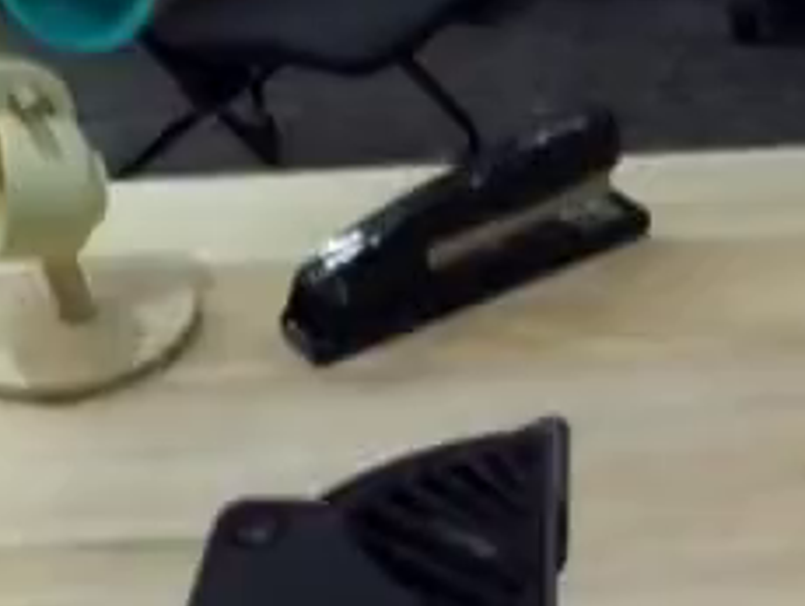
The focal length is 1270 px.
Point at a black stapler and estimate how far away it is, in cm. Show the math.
Position in the image: (523, 211)
Edge pixels: (289, 304), (610, 173)
Apparent span = √((610 − 289)² + (304 − 173)²) = 347 px
Physical span ≈ 16.6 cm
Distance from the camera = focal length × physical span ÷ apparent span = 1270 × 16.6 ÷ 347 = 60.8 cm
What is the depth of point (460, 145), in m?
2.526
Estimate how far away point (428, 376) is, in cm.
54.3
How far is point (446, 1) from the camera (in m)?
1.851
